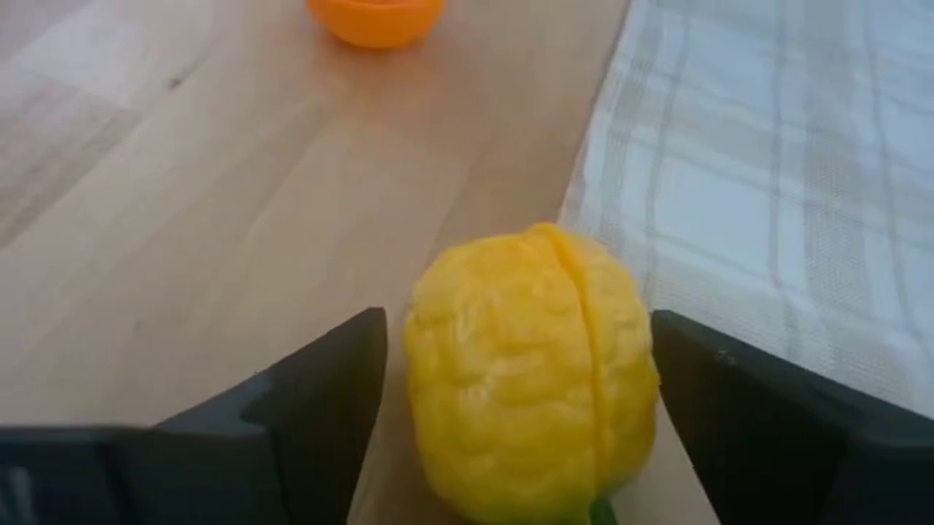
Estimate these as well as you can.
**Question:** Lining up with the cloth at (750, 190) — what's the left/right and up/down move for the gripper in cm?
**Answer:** Right by 8.4 cm, up by 2.3 cm

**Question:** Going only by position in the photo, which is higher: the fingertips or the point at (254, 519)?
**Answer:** The fingertips

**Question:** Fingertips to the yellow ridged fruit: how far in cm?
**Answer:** Roughly 3.2 cm

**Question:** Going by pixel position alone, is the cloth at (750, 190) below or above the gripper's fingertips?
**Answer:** Above

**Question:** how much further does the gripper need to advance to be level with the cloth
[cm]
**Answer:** Roughly 5.8 cm

